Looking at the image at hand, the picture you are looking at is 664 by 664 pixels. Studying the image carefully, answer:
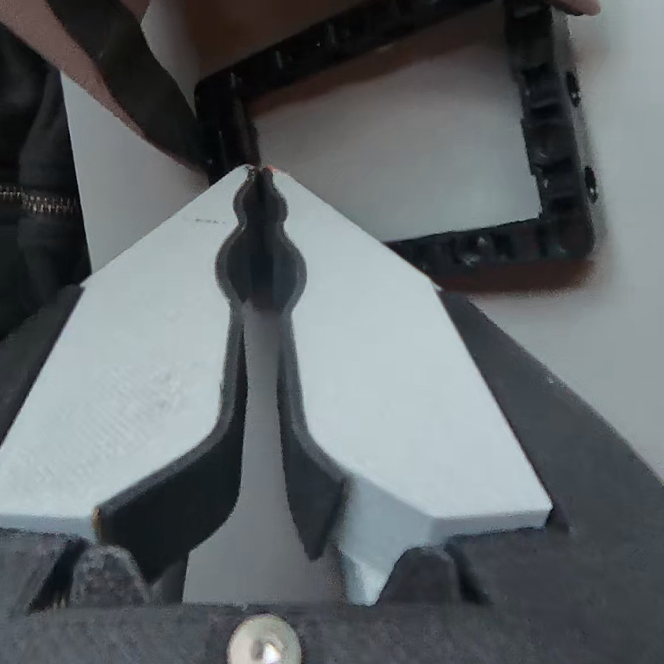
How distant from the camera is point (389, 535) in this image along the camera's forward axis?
73 millimetres

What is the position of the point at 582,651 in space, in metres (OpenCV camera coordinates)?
(0.019, 0.025, 0.058)

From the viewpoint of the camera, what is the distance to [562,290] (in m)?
0.119

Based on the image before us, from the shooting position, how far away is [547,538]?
70 mm

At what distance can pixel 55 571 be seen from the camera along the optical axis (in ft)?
0.201

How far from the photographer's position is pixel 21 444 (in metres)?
0.071

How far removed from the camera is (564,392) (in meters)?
0.085

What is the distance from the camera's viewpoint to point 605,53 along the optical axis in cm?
10.4

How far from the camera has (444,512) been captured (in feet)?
0.231

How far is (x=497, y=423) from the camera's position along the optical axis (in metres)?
0.080

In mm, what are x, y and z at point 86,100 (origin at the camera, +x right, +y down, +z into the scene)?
(-83, -78, 186)

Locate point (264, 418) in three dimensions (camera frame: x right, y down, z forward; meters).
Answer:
(-0.020, 0.021, 0.170)
